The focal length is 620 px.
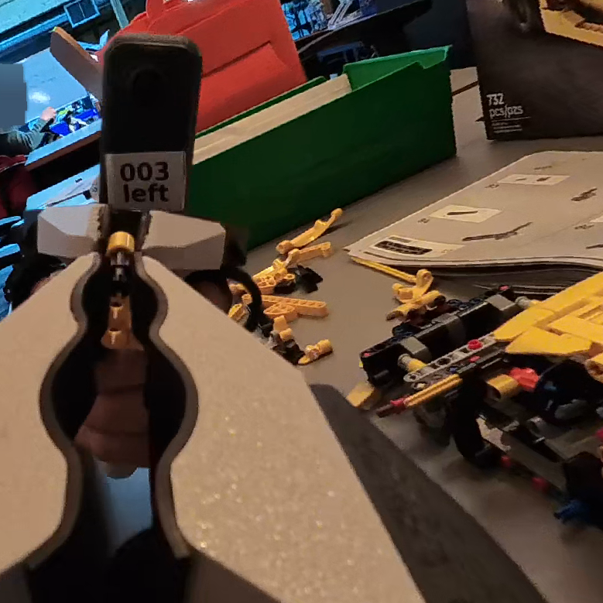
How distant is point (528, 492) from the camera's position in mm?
265

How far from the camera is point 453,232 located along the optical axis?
1.663 ft

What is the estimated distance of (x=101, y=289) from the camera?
0.12 meters

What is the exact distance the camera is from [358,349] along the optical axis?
0.40 m
